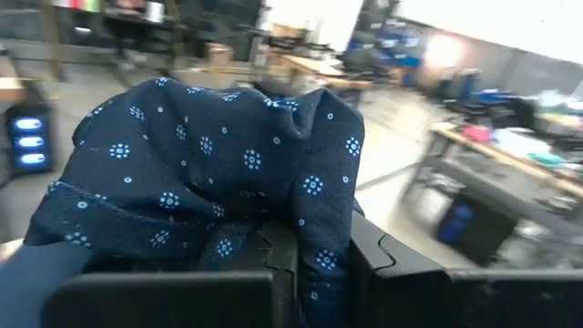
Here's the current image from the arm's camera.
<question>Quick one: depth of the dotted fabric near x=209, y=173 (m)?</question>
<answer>0.090 m</answer>
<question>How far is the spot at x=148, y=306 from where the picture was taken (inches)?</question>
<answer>1.4 in</answer>
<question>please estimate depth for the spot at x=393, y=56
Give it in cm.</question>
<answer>482.1 cm</answer>
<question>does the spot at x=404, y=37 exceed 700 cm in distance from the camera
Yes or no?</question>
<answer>no</answer>
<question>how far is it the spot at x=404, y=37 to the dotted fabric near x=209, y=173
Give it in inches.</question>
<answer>213.7 in</answer>
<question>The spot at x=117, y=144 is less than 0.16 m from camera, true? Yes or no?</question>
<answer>yes</answer>
